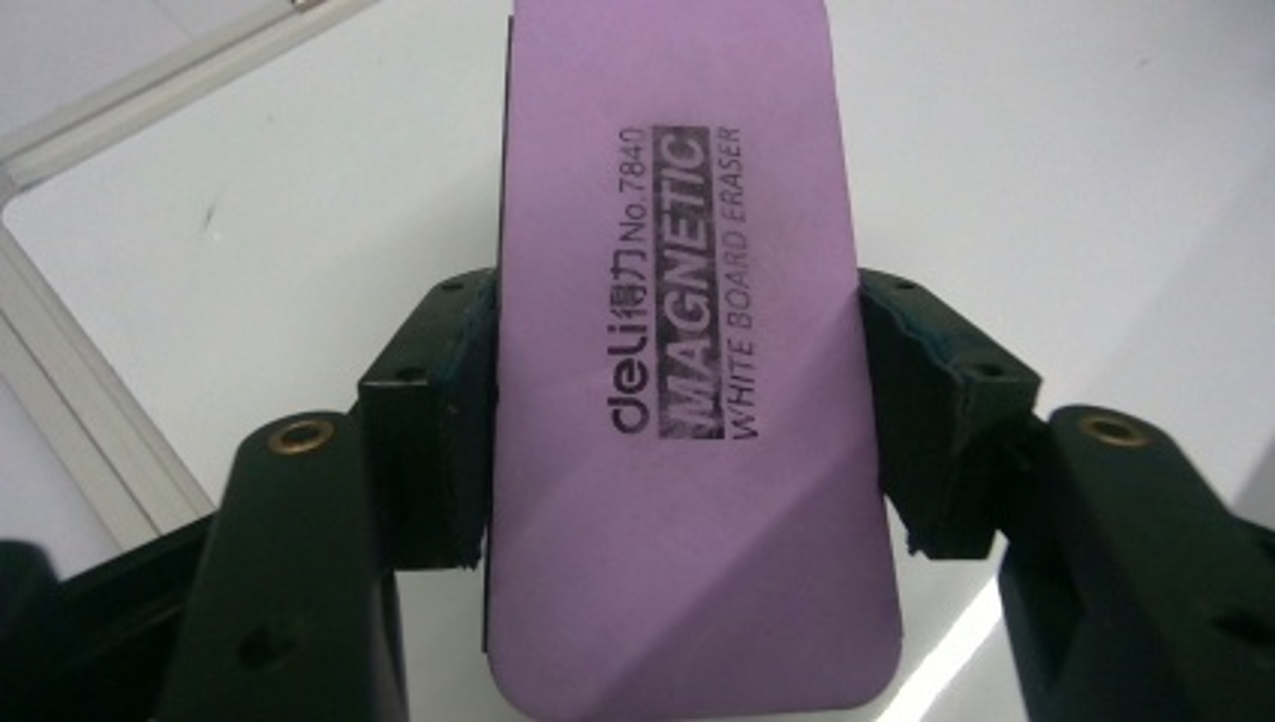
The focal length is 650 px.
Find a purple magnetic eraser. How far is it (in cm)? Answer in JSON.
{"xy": [693, 600], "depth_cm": 8.5}
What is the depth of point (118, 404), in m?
0.142
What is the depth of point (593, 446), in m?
0.089
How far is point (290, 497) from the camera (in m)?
0.063
